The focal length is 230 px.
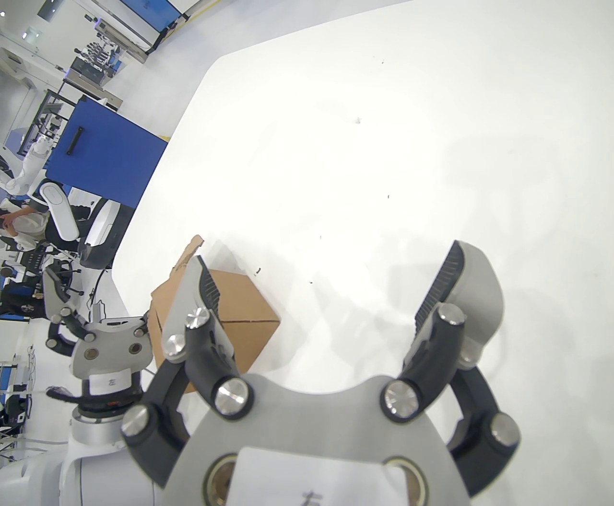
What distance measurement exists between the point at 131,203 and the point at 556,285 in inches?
63.30

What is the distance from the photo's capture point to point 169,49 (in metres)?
3.831

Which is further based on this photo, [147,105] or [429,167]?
[147,105]

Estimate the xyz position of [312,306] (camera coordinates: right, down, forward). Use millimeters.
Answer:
(0, 55, 220)

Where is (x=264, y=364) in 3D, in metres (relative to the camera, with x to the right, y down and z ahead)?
(-0.050, 0.116, 0.230)

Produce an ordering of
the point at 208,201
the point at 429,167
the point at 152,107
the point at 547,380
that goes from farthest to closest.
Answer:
the point at 152,107, the point at 208,201, the point at 429,167, the point at 547,380

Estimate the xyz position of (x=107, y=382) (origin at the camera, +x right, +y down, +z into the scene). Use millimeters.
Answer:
(-207, 131, 212)

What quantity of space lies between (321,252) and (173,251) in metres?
0.291

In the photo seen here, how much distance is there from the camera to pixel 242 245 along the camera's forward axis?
297mm

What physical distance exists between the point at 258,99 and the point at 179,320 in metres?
0.417

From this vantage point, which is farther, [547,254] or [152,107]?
[152,107]

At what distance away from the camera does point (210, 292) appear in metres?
0.101

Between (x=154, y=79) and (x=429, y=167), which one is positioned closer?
(x=429, y=167)

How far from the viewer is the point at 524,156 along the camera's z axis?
165mm

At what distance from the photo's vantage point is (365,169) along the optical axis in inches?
9.26

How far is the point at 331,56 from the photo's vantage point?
0.318m

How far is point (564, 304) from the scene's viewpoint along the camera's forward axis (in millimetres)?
132

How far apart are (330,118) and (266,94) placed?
6.70 inches

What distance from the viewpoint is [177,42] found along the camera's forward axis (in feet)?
12.088

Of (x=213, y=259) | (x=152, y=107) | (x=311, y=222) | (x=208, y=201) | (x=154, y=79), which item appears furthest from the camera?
(x=154, y=79)

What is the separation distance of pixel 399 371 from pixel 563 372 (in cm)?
9.4

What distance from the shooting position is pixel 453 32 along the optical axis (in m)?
0.227

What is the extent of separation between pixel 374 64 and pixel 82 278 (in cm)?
463.8
